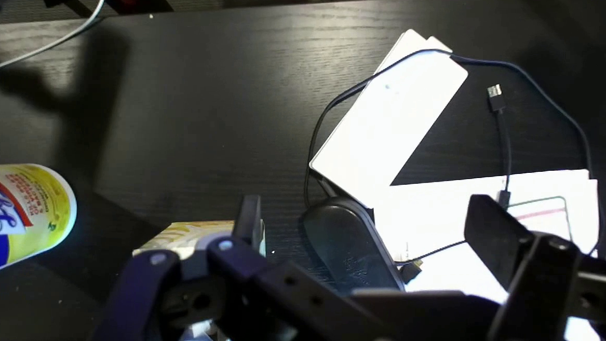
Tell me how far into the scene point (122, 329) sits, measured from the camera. approximately 8.1 centimeters
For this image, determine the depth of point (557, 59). approximately 49.5 centimeters
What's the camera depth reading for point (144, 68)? approximately 46.2 centimeters
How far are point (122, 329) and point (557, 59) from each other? approximately 57.8 centimeters
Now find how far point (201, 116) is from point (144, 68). approximately 9.0 centimeters
